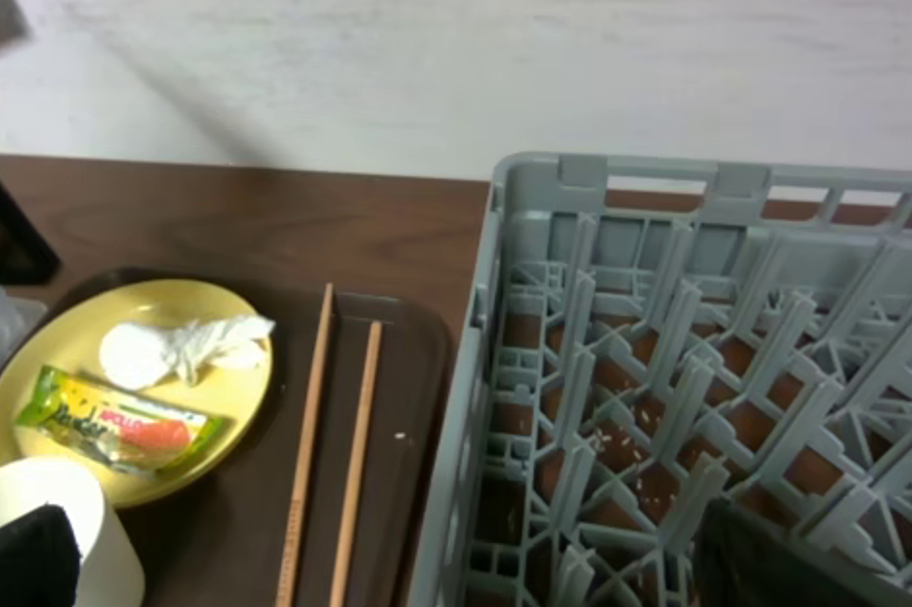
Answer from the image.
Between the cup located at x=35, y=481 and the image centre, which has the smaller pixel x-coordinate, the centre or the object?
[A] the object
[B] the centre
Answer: [A] the object
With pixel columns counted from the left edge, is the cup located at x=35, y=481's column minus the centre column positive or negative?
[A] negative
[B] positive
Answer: [A] negative
